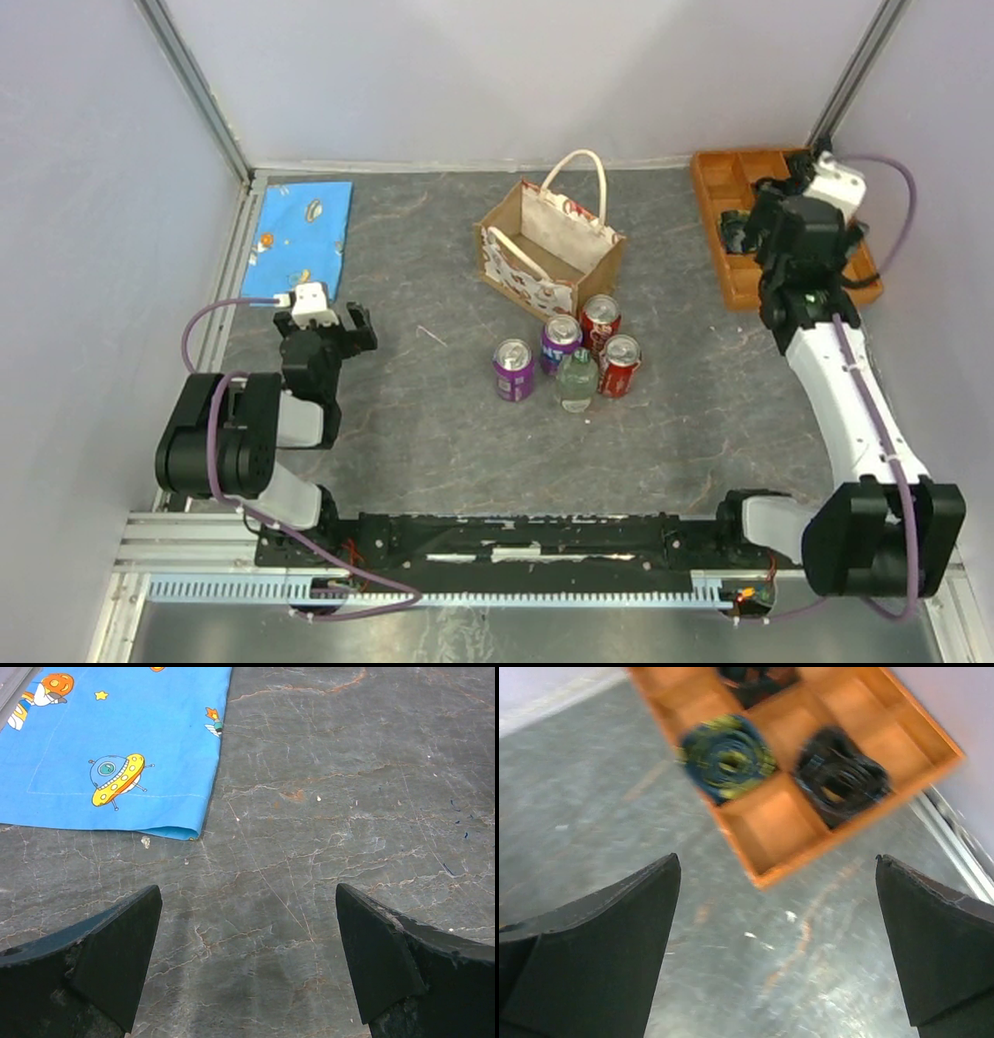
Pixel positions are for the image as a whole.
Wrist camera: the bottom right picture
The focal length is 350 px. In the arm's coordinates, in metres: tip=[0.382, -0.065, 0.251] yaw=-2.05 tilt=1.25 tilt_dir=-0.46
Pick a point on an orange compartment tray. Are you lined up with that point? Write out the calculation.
Orange compartment tray: pixel (790, 866)
Where the gripper would land if it went straight down: (788, 918)
Gap right in the picture ≈ 0.004 m
Gap up in the picture ≈ 0.045 m
Picture right, in the arm's axes = (cos(yaw), sin(yaw)) = (cos(-2.05), sin(-2.05)) = (-0.461, -0.887)
Picture up, in the arm's axes = (-sin(yaw), cos(yaw)) = (0.887, -0.461)
Move = gap right × picture right + gap up × picture up = 0.004 × (-0.461, -0.887) + 0.045 × (0.887, -0.461) = (0.038, -0.024) m
Target = tip + move = (0.382, -0.065) + (0.038, -0.024) = (0.420, -0.089) m
Distance to move = √(0.038² + (-0.024)²) = 0.045 m
Lined up (within 0.02 m)? 0.045 ≥ 0.02, so no
